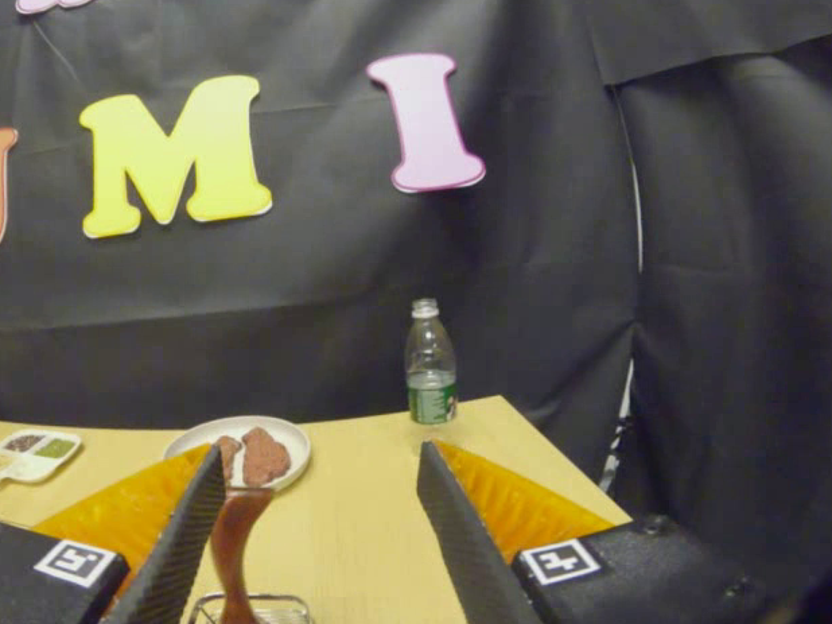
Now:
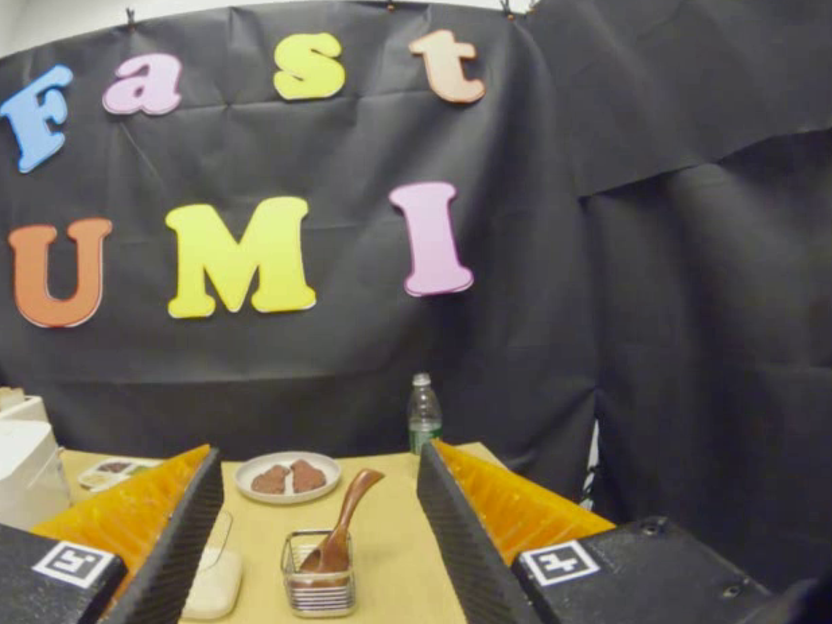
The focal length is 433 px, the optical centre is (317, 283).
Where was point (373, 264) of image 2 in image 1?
[348, 152]
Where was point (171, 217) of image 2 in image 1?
[87, 114]
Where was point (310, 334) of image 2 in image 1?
[267, 251]
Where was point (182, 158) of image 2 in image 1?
[102, 48]
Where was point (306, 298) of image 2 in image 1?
[259, 200]
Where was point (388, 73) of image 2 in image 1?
out of view
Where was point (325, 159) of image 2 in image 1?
[281, 32]
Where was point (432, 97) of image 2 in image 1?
out of view
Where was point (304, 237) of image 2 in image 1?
[255, 123]
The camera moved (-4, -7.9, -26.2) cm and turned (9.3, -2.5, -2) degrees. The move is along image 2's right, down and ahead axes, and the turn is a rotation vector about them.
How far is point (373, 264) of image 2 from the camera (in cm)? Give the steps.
Same point in image 1: (348, 152)
Lens distortion: too large to triangulate
Estimated depth ≈ 101.7 cm
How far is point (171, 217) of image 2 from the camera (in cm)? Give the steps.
Same point in image 1: (87, 114)
Lens distortion: too large to triangulate
Estimated depth ≈ 101.9 cm
